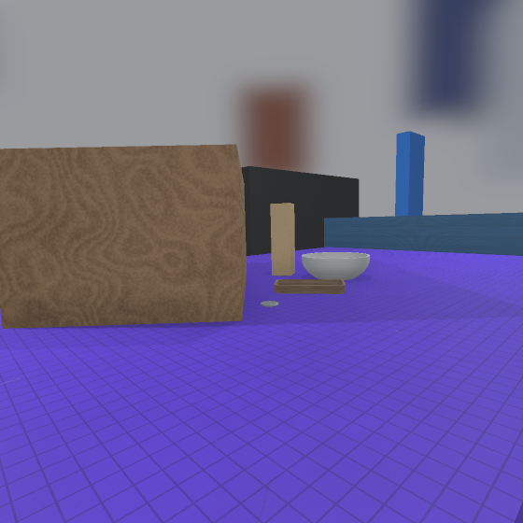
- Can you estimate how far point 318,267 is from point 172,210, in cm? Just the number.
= 28
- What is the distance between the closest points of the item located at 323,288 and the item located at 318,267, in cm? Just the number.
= 3
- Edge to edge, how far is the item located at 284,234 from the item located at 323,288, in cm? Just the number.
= 9
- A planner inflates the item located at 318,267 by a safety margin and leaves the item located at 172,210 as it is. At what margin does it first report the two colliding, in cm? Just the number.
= 9
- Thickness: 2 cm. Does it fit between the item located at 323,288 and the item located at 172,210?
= yes
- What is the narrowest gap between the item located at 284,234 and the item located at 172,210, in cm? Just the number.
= 5
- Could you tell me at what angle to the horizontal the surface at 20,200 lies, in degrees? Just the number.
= 90
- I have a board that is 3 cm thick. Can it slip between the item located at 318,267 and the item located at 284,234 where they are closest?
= no
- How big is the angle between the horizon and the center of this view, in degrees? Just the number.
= 7
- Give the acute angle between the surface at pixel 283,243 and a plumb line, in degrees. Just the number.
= 0
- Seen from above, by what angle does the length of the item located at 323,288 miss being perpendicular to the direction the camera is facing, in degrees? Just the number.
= 9
